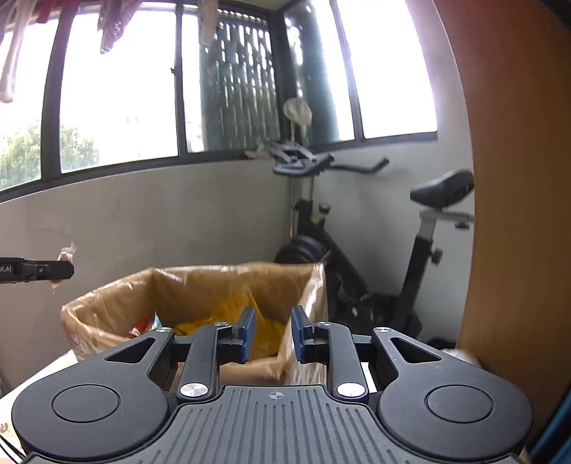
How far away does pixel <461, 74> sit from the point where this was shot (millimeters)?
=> ~326 millimeters.
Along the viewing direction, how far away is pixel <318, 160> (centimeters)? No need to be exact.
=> ~83 centimeters.
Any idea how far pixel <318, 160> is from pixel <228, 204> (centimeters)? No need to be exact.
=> ~67 centimeters.
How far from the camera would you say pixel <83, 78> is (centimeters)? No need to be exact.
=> ~93 centimeters.
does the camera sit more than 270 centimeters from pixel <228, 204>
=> No.
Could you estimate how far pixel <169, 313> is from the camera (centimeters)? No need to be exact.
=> ~41 centimeters.
